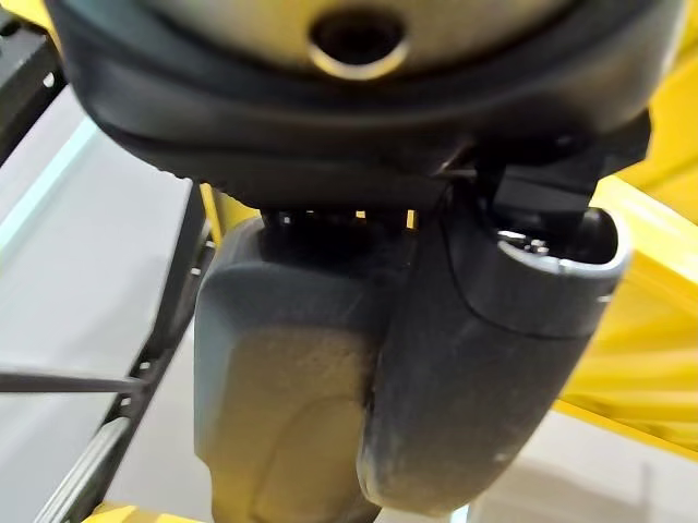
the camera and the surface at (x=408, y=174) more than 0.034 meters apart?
yes
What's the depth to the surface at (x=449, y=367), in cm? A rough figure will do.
approx. 7 centimeters
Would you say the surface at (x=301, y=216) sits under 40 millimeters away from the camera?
no
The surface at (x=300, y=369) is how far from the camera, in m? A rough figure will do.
approx. 0.09 meters
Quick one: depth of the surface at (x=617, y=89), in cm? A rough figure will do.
approx. 5 centimeters
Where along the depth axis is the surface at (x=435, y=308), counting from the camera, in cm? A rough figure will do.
approx. 7 centimeters
